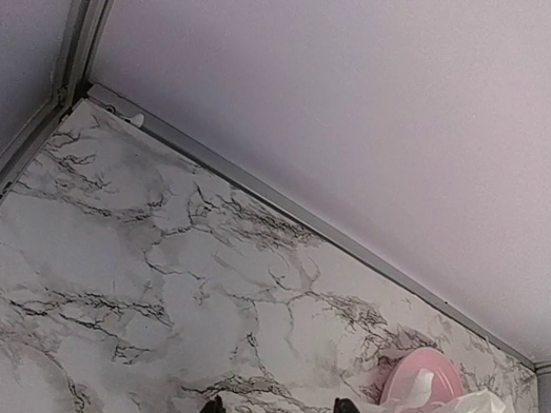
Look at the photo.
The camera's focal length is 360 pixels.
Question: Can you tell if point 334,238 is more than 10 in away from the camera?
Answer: Yes.

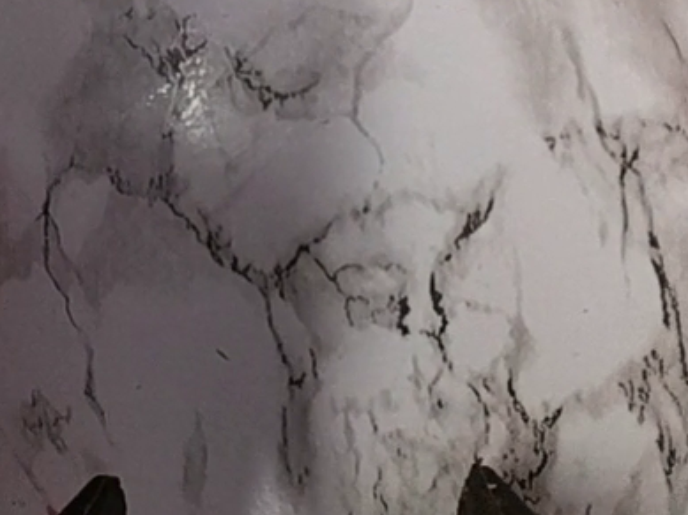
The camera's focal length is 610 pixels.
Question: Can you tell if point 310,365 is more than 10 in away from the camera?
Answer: No.

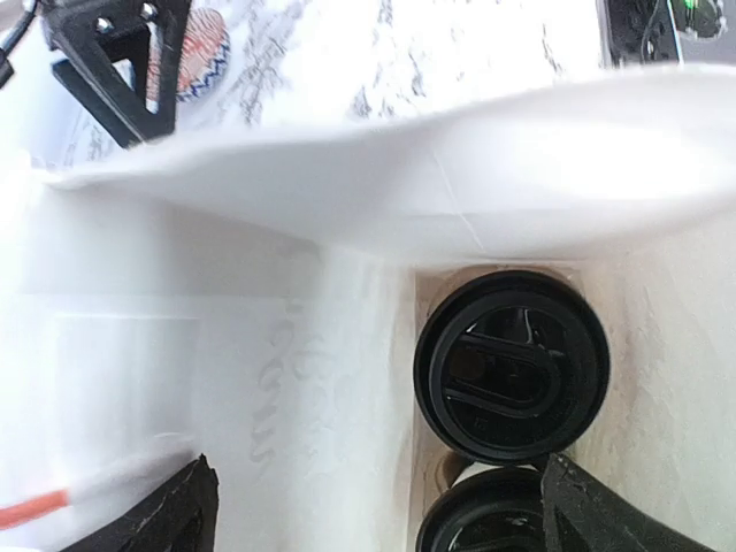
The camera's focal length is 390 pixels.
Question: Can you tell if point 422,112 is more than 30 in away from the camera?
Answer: No.

